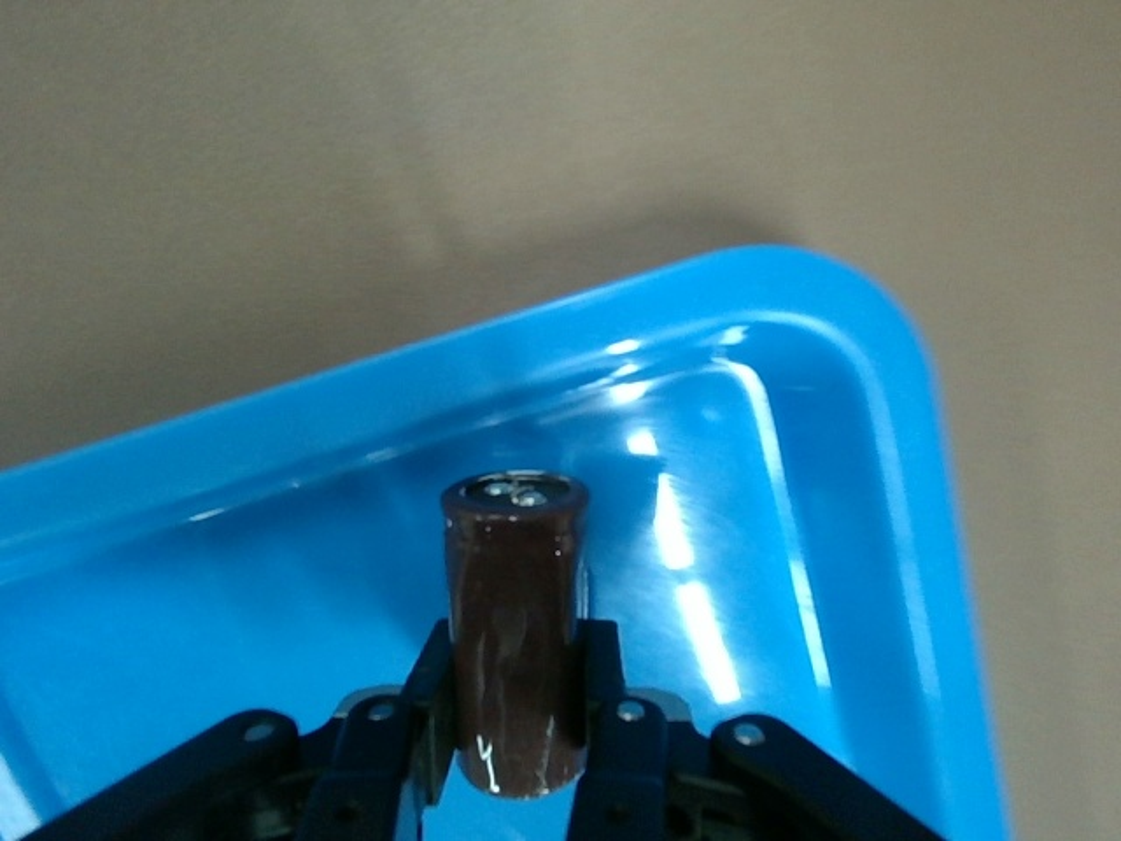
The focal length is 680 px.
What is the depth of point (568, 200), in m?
0.145
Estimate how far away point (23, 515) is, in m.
0.114
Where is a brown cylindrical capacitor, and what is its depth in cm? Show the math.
Location: (515, 614)
Edges: (514, 470), (514, 798)
Span in pixels = 798 - 470 = 328 px
True span ≈ 6.5 cm
Distance = focal length * true span / span in pixels = 680 * 6.5 / 328 = 13.5 cm
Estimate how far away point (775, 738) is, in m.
0.108
